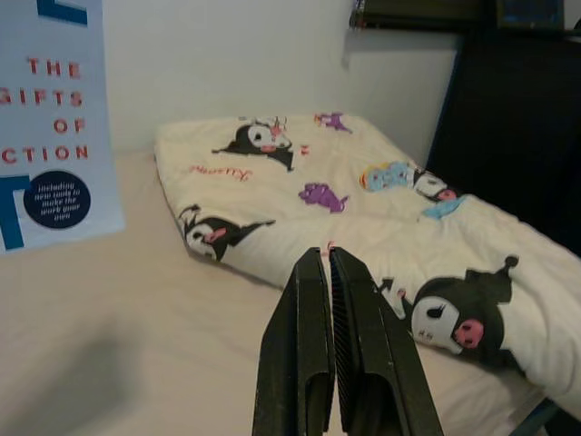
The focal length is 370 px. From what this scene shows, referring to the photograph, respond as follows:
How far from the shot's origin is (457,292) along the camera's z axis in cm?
50.5

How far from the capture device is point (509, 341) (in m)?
0.47

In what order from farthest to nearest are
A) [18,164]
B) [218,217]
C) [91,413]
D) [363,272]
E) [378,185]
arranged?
1. [378,185]
2. [218,217]
3. [91,413]
4. [18,164]
5. [363,272]

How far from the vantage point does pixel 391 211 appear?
2.507ft

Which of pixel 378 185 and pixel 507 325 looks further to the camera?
pixel 378 185

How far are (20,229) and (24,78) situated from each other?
0.08 m

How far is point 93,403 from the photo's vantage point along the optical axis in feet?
1.39

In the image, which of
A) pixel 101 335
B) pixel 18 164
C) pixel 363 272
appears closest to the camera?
pixel 363 272

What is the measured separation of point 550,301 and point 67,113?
1.865 feet

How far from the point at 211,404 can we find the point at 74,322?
24.0 centimetres

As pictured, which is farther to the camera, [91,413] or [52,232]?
[91,413]

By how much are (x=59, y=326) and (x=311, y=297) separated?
1.833 ft

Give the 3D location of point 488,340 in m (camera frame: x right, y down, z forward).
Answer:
(0.261, 0.169, 0.486)

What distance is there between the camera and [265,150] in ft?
3.06

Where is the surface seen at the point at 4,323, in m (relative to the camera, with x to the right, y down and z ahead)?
(-0.399, 0.155, 0.509)

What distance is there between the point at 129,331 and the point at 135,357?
0.152 feet

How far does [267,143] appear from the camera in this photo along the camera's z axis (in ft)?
3.12

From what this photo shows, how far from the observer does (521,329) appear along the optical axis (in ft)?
1.55

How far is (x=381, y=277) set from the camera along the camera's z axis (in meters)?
0.54

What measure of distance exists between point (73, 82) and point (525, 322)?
1.797 ft

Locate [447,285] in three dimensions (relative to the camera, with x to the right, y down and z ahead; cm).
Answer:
(21.6, 10.2, 51.3)

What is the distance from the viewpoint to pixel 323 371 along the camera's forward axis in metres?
0.07

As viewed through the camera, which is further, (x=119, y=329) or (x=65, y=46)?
(x=119, y=329)
